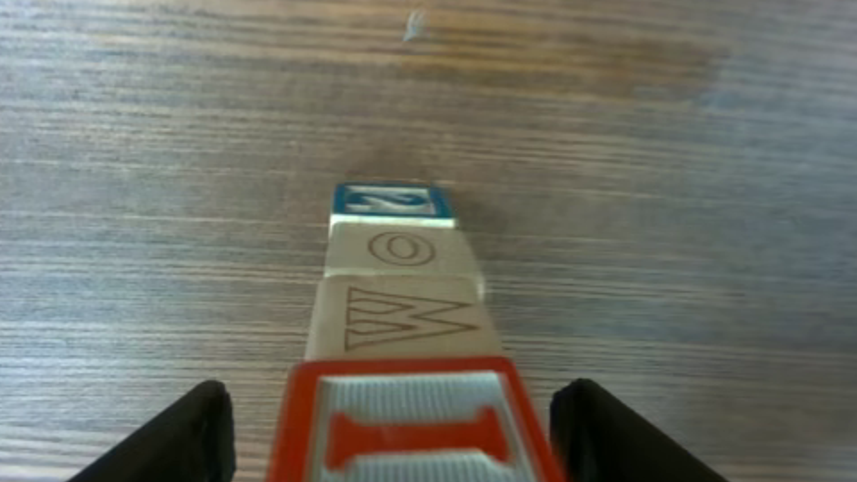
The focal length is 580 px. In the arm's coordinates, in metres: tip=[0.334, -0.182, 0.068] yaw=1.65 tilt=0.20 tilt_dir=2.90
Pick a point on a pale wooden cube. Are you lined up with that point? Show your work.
Pale wooden cube: pixel (384, 315)
Going straight down, the gripper lands at: (383, 251)
Offset right in the image ≈ -0.003 m
Offset up in the image ≈ 0.017 m, ignoring height (the point only appears below the landing spot because of the viewpoint)
Image right, in the arm's axes = (cos(yaw), sin(yaw)) = (cos(1.65), sin(1.65)) = (-0.079, 0.997)
Image up, in the arm's axes = (-sin(yaw), cos(yaw)) = (-0.997, -0.079)
Move = offset right · image right + offset up · image up = -0.003 · (-0.079, 0.997) + 0.017 · (-0.997, -0.079) = (-0.017, -0.004) m
New position = tip + move = (0.334, -0.182) + (-0.017, -0.004) = (0.317, -0.186) m
Distance to move = √((-0.017)² + (-0.004)²) = 0.017 m
Lined up (within 0.02 m)? 0.017 < 0.02, so yes
